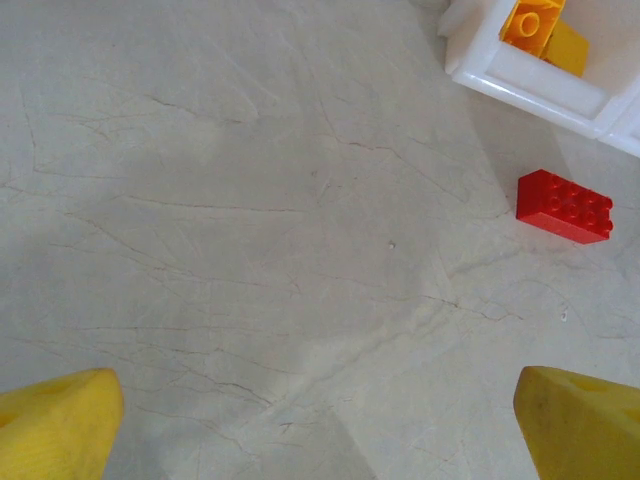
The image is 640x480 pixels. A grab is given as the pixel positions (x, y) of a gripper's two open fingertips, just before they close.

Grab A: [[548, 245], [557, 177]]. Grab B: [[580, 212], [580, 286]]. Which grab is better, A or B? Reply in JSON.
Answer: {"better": "A", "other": "finger_hits_object"}

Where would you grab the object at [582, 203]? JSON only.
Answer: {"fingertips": [[510, 181], [601, 245]]}

